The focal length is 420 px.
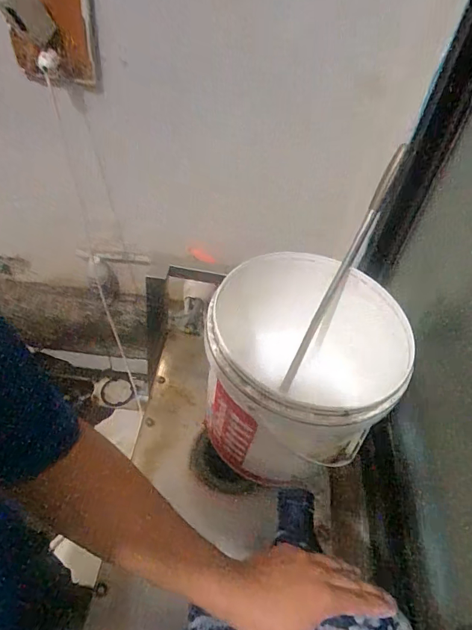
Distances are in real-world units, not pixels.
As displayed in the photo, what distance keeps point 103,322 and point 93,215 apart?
0.348 m

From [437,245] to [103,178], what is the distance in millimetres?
829

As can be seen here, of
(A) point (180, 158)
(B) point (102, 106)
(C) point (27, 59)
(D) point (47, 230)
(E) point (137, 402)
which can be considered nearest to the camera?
(C) point (27, 59)

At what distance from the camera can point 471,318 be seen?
632mm

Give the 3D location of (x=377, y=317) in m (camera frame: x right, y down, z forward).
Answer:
(0.233, 0.003, 0.691)

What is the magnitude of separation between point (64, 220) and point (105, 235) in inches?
4.58

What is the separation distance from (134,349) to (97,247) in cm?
43.1

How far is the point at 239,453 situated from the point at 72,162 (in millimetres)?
800

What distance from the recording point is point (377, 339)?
0.686m

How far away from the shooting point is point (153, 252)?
3.938 feet

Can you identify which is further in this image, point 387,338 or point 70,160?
point 70,160

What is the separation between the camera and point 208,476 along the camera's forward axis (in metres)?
0.758

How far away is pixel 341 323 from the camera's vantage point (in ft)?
2.495

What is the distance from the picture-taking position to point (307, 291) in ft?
2.530

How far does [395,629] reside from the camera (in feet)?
1.432

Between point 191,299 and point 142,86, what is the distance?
0.531 m

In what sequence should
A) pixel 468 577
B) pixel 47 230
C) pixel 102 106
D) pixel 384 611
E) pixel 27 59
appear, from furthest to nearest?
pixel 47 230 → pixel 102 106 → pixel 27 59 → pixel 468 577 → pixel 384 611

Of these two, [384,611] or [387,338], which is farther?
[387,338]

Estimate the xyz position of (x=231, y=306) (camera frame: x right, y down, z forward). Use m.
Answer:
(-0.009, -0.018, 0.843)

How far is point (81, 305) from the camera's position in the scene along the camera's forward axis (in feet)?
4.292

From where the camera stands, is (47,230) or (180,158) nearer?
(180,158)

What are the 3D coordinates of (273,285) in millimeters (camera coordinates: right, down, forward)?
(70, -55, 791)

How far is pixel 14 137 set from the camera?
997 mm
